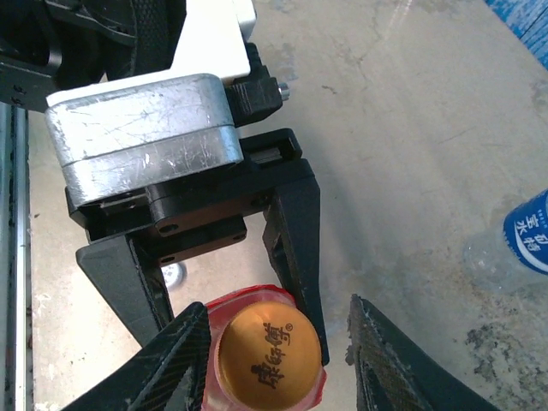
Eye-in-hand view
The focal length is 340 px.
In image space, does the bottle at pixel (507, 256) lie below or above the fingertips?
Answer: above
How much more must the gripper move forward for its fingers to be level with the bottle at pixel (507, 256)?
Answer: 16.6 cm
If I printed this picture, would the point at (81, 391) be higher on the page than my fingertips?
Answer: no
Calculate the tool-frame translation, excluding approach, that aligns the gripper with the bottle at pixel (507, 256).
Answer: right: 19.8 cm / down: 10.0 cm
